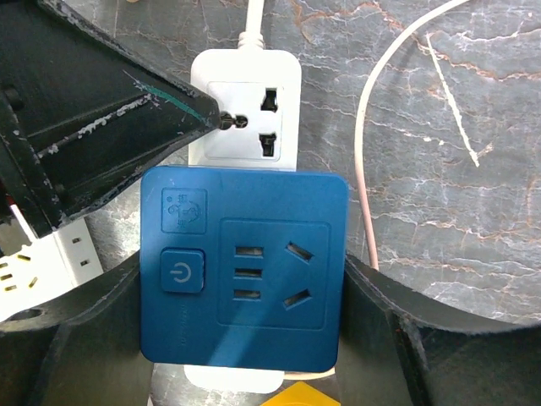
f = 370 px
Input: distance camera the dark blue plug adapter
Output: ~104mm
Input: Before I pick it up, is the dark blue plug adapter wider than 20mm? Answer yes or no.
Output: yes
